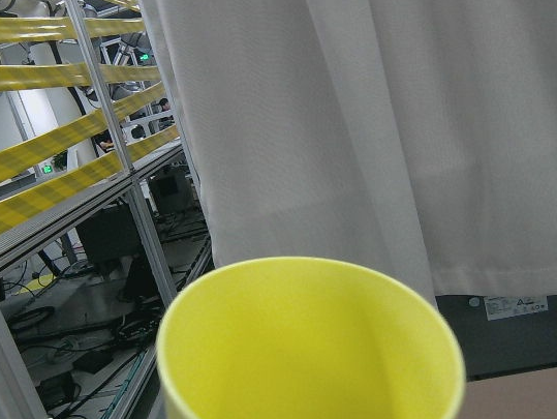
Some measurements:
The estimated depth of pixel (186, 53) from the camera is 79.7 centimeters.
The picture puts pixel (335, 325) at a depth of 15.2 centimeters.
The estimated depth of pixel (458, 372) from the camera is 10.7 centimeters.
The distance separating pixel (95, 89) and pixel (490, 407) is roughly 204.0 centimeters.
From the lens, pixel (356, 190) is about 86.4 centimeters away.
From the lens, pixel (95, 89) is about 200.3 centimeters away.
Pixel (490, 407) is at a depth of 28.1 centimeters.
